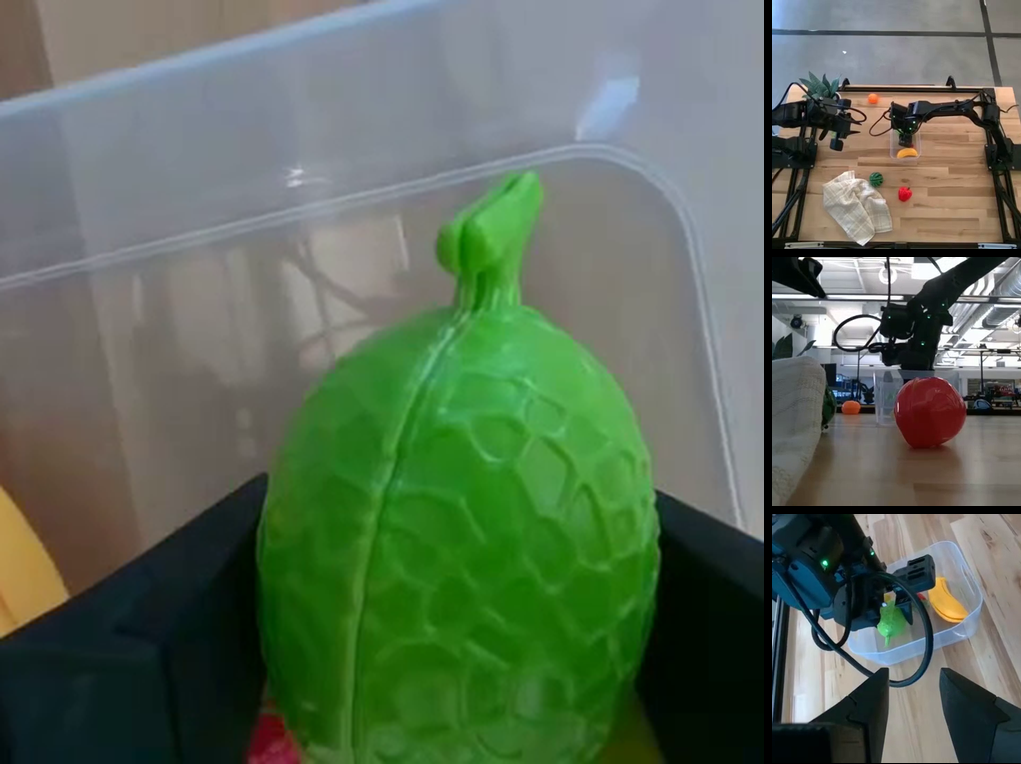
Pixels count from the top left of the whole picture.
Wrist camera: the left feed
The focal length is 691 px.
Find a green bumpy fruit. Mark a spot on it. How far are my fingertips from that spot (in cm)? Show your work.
Where the fingertips would meet: at (441, 502), depth ≈ 10.9 cm
Green bumpy fruit: at (459, 563), depth ≈ 6.7 cm
Ahead = object depth − fingertip depth = 6.7 − 10.9 = -4.2 cm
Right of the fingertips ≈ -0.2 cm
Down from the fingertips ≈ -0.1 cm
Distance = √(ahead² + right² + down²) = √((-4.2)² + (-0.2)² + (-0.1)²) = 4.2 cm
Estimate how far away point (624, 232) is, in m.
0.124
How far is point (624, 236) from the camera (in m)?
0.124
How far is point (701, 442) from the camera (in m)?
0.126
